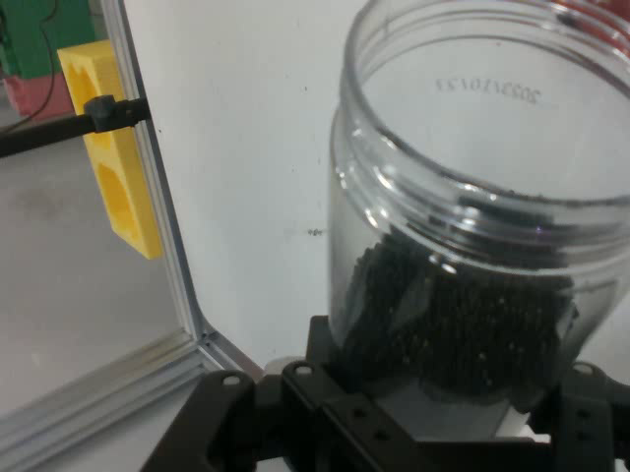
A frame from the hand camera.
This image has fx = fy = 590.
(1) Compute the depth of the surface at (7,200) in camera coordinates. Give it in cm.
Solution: 157.8 centimetres
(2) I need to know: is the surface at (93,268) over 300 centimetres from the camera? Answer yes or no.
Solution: no
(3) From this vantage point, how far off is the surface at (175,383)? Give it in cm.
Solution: 89.5 centimetres
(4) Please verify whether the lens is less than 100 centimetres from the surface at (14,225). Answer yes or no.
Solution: no
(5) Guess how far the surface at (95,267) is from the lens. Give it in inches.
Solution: 50.6 inches
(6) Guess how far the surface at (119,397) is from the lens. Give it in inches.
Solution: 33.3 inches
